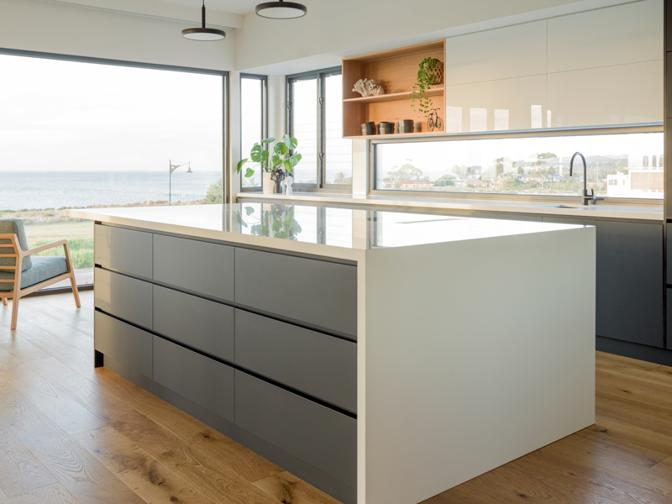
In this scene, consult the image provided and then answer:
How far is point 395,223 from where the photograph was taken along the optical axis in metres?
2.57

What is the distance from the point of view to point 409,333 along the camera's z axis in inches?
75.1

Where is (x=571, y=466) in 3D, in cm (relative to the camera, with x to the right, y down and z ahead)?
(84, 77, 227)

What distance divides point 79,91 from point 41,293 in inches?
77.1

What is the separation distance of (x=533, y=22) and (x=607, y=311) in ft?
6.51

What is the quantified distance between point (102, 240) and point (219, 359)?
1259mm

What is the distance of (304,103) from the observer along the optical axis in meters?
7.03

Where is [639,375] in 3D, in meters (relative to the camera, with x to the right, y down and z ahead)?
(1.62, 0.66, 3.38)

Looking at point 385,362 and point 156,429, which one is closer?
point 385,362

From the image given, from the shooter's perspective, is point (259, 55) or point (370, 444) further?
point (259, 55)

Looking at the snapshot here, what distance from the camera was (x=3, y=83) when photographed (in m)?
5.55

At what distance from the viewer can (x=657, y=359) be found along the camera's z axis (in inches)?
143

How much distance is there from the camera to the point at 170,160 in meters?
6.64

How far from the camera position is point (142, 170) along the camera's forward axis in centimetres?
646

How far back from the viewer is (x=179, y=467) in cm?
227

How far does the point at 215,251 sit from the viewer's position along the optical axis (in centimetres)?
247

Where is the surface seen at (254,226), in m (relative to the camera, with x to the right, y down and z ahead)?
(-0.33, -0.10, 2.51)

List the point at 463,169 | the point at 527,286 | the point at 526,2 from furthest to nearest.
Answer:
the point at 463,169, the point at 526,2, the point at 527,286

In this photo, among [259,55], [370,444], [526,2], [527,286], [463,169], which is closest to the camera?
[370,444]

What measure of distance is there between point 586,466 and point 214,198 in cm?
542

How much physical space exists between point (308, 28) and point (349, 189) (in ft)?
5.49

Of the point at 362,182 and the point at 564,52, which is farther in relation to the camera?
the point at 362,182

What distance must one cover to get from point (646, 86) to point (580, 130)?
653 mm
